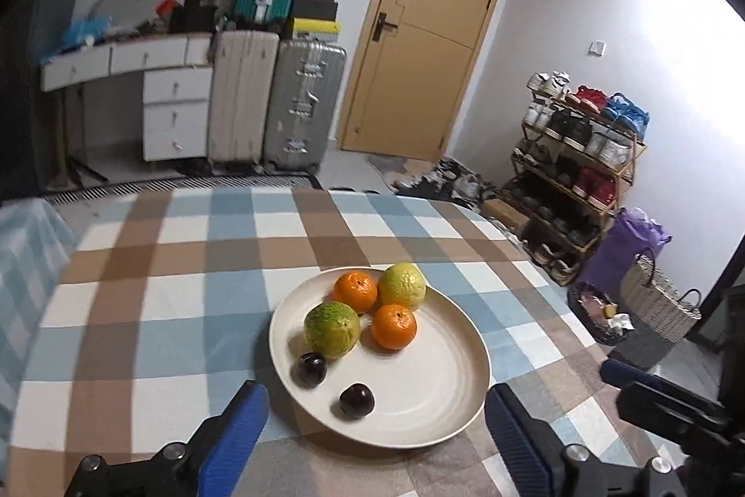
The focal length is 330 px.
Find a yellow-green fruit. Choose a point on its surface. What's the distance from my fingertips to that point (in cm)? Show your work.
Where the fingertips would meet: at (375, 382), depth ≈ 13.1 cm
Yellow-green fruit: at (400, 284), depth ≈ 30.5 cm
Forward = object depth − fingertip depth = 30.5 − 13.1 = 17.4 cm
Right of the fingertips ≈ 2.3 cm
Down from the fingertips ≈ -4.7 cm
Straight-line distance = √(forward² + right² + down²) = √(17.4² + 2.3² + (-4.7)²) = 18.2 cm
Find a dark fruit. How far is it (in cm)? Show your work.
Position in the image: (356, 400)
Edge pixels: (341, 409), (372, 393)
Size in the image = √((372 − 341)² + (409 − 393)²) = 35 px
Physical size ≈ 2.5 cm
Depth = focal length × physical size ÷ size in the image = 330 × 2.5 ÷ 35 = 23.6 cm
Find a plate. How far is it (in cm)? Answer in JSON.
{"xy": [429, 389], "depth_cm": 27.5}
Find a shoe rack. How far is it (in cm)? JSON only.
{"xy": [543, 229], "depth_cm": 157.4}
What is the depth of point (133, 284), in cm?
27.0
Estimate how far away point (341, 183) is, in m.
1.709
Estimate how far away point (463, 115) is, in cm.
227.6
